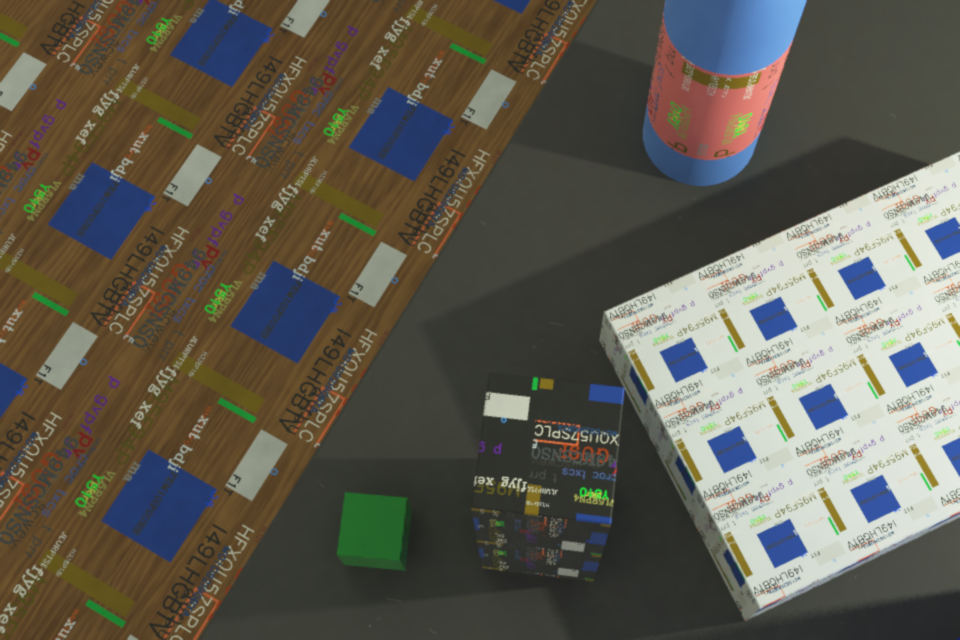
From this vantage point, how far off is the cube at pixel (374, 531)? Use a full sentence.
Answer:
The z-distance from the camera to the cube at pixel (374, 531) is 82.3 cm.
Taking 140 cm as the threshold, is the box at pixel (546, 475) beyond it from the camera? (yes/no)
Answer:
no
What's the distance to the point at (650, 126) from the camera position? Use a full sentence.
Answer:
The point at (650, 126) lies at roughly 90.7 cm from the camera.
